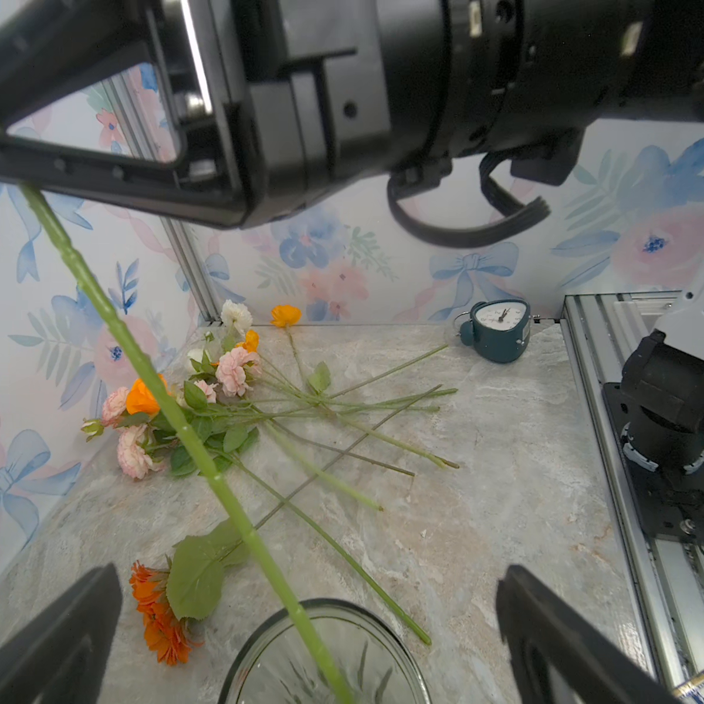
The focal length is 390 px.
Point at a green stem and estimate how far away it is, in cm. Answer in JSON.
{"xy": [412, 624], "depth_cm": 37.1}
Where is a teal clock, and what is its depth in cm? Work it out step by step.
Pixel: (498, 326)
Edges: (495, 301), (495, 361)
Size in pixels = 361 - 301 = 60 px
Real size ≈ 9.2 cm
Distance from the camera = focal length × real size / size in pixels = 390 × 9.2 / 60 = 59.8 cm
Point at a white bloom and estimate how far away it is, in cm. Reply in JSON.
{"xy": [236, 314], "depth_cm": 75.8}
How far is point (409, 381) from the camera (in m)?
0.609
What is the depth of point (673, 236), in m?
0.575
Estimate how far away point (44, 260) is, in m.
0.584
